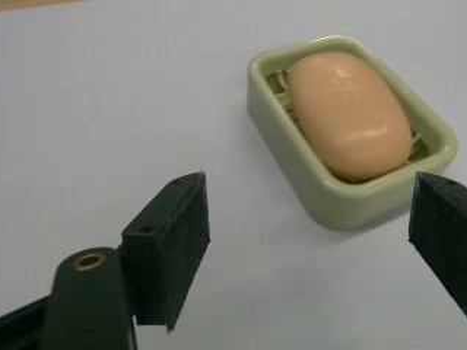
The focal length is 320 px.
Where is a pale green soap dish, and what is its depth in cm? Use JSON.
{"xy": [343, 204], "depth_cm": 15.5}
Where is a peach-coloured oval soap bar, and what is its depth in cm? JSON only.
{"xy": [352, 120], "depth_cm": 16.7}
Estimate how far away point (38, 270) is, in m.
0.154
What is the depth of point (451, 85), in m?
0.244
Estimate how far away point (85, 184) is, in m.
0.183
